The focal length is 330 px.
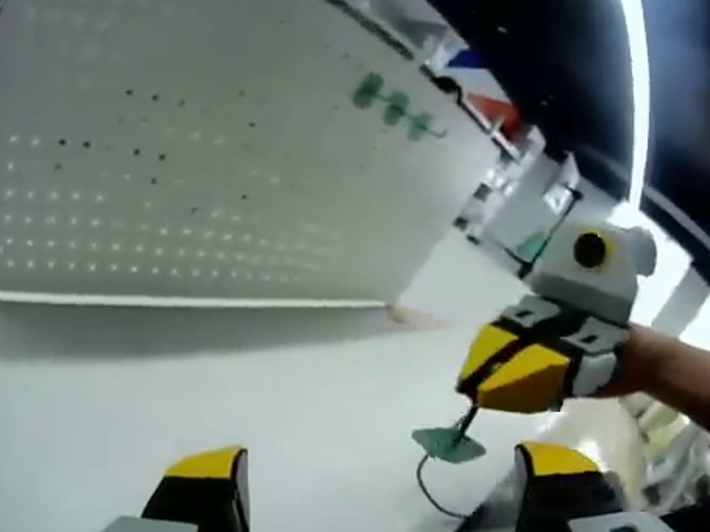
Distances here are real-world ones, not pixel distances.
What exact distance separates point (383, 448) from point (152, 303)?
323 millimetres

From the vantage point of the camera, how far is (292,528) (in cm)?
21.2

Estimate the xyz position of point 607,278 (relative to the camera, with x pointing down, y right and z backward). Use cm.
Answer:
(0.4, 15.8, -16.4)

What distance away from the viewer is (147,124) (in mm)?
230

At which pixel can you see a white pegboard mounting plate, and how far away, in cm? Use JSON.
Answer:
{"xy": [186, 147], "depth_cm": 26.8}

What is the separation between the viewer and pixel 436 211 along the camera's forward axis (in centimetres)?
55.0

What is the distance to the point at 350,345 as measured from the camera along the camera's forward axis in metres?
0.485

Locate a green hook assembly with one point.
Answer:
(451, 442)

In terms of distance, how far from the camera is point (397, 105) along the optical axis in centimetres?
36.7

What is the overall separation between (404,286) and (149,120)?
53.4cm

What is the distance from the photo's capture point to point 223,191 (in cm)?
32.0

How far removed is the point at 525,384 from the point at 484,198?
4.802m

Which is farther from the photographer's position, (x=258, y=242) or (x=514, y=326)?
(x=258, y=242)

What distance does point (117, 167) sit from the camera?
23.5cm

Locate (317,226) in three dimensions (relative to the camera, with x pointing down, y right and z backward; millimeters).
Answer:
(-51, -49, -427)

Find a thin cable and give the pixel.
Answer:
(423, 489)

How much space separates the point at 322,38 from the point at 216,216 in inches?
8.35

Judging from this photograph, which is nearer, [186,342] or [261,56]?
[261,56]

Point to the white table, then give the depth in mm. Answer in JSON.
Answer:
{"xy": [108, 381], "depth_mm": 233}

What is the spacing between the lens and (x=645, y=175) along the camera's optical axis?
304.8cm

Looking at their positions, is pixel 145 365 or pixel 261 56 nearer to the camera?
pixel 261 56
